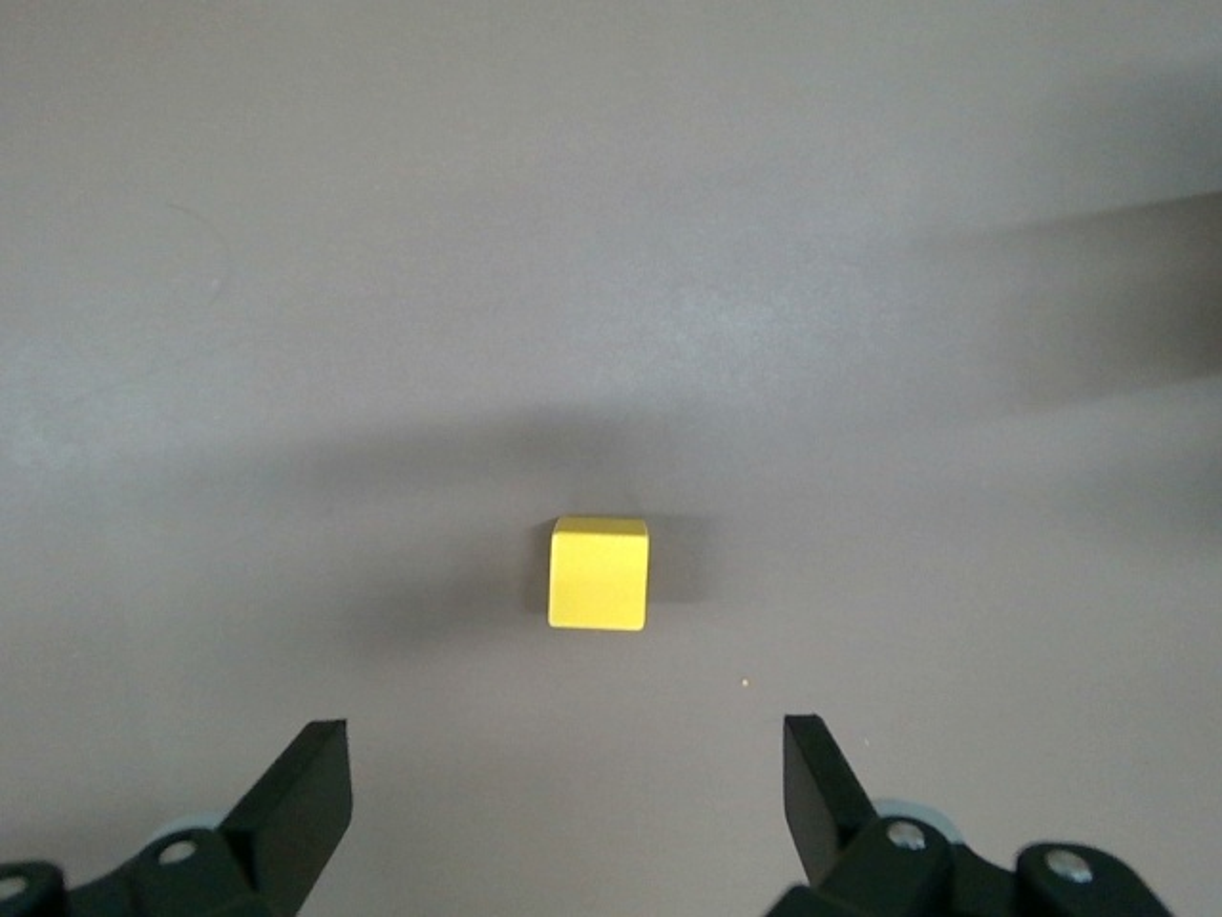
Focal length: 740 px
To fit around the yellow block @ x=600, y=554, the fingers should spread 4.8cm.
